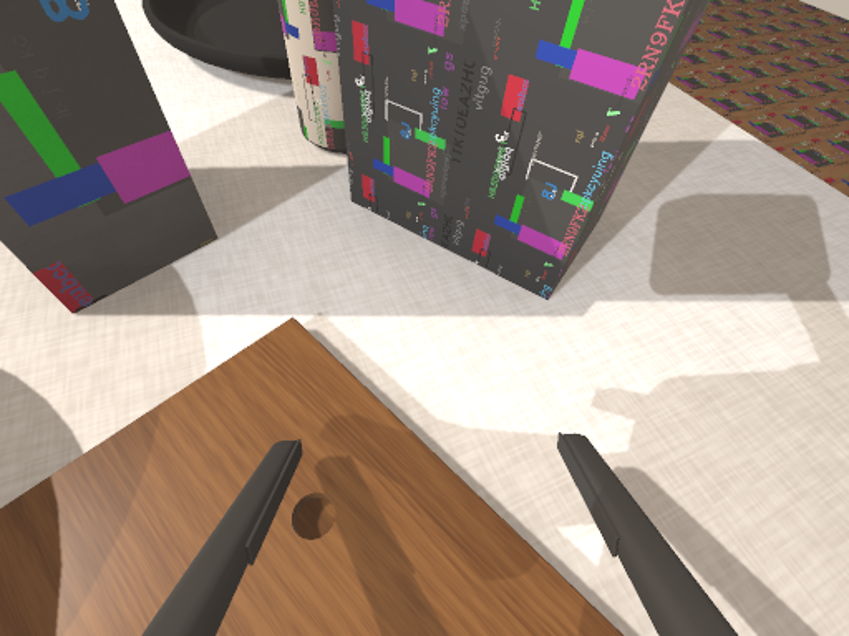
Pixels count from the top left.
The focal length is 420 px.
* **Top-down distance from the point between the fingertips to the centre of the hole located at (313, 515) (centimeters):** 4
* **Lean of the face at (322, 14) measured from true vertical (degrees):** 0
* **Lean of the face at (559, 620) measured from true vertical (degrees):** 90
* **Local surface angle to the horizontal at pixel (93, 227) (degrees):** 90
